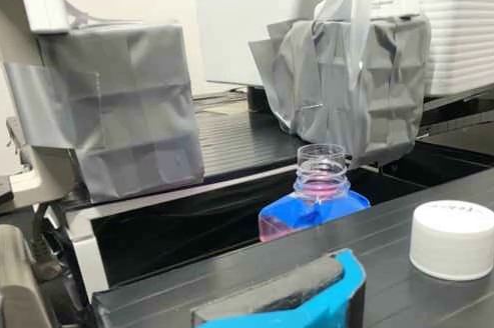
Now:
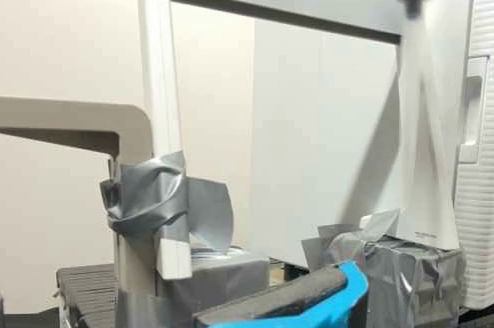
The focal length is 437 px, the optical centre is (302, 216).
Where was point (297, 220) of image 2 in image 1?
[249, 30]
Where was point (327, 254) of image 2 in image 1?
[279, 56]
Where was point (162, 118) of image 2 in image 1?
out of view
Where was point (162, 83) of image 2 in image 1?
out of view
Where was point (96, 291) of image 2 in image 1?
hidden
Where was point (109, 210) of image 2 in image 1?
out of view
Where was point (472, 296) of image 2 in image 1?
[439, 80]
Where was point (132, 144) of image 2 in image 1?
out of view
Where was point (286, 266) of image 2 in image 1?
[248, 94]
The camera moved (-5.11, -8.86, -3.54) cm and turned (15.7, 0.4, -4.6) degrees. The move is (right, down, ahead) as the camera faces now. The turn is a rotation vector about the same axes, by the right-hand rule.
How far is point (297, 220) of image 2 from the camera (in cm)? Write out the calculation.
Match in image 1: (249, 30)
Lens distortion: small
Corrected for the turn = (249, 30) rotated by (-15.7, -0.4, 4.6) degrees = (259, 156)
Shift in y = 156 - 220 = -64 px
Pixels from centre = 156 - 216 = -60 px
Depth = (focal length × move down - pixels from centre × move ahead) / shift = (437 × (-8.86) - (-60) × (-3.54)) / (-64) = (-3871.82 - 212.4) / (-64) = -4084.22 / (-64) = 63.8 cm
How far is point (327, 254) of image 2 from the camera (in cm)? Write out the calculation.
Match in image 1: (279, 56)
Lens distortion: small
Corrected for the turn = (279, 56) rotated by (-15.7, -0.4, 4.6) degrees = (285, 181)
Shift in y = 181 - 254 = -73 px
Pixels from centre = 181 - 216 = -35 px
Depth = (focal length × move down - pixels from centre × move ahead) / shift = (437 × (-8.86) - (-35) × (-3.54)) / (-73) = (-3871.82 - 123.9) / (-73) = -3995.72 / (-73) = 54.7 cm
